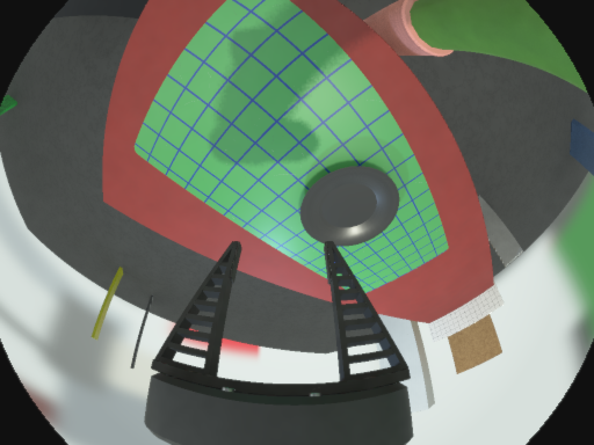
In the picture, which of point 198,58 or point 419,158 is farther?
point 419,158

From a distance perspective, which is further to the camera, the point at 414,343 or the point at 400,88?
the point at 414,343

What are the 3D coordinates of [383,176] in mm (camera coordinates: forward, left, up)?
(263, -125, 66)

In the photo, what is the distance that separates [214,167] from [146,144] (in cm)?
12.3

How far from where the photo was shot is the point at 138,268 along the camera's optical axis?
1.831 m

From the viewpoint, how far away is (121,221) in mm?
1315

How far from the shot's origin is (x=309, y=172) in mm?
277

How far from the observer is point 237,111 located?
0.214m

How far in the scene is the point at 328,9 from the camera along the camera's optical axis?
126 millimetres

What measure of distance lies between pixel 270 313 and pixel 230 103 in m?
2.713

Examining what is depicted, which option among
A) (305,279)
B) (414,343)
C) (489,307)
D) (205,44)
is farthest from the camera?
(414,343)

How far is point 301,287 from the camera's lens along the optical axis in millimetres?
507

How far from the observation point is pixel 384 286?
53.0 centimetres

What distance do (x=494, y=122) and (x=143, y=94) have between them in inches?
69.38

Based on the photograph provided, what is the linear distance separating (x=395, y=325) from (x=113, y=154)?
2.833 metres

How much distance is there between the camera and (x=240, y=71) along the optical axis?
7.01 inches

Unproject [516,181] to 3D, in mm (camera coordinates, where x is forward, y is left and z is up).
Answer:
(1038, -2151, 403)
